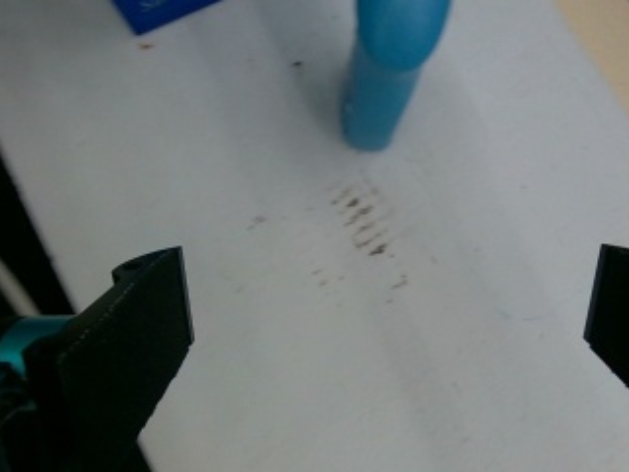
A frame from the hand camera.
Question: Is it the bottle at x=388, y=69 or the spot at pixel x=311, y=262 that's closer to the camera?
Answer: bottle at x=388, y=69

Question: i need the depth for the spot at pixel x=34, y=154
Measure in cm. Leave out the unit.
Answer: 37.2

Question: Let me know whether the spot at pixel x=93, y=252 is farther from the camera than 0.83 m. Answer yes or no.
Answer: No.

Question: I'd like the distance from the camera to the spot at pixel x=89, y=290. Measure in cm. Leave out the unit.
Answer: 35.6

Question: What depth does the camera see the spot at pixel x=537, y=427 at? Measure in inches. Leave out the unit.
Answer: 13.2

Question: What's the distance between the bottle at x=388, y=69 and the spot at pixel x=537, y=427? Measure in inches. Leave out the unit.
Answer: 12.0

